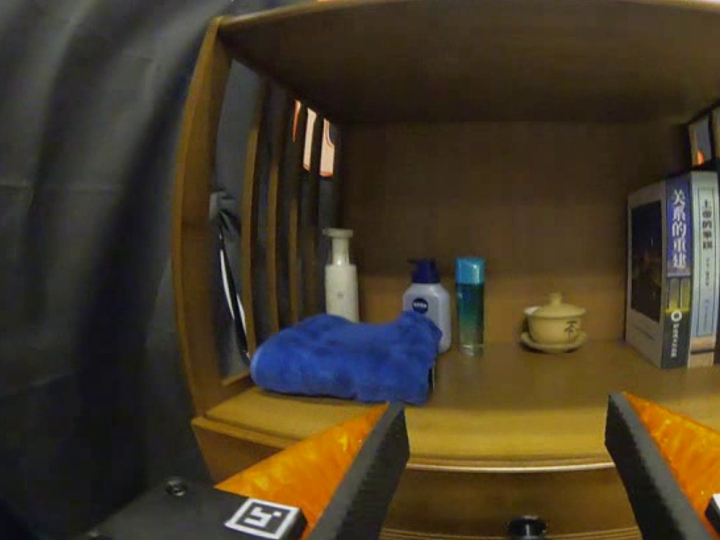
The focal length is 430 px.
closer one (the wooden cabinet at <511, 269>, the countertop at <503, 399>) = The countertop.
Euclidean distance the drawer at <511, 513> to the blue towel at <348, 358> = 0.205m.
the blue towel at <348, 358> depth estimate = 0.386m.
the spot at <652, 490> camera depth = 0.074m.
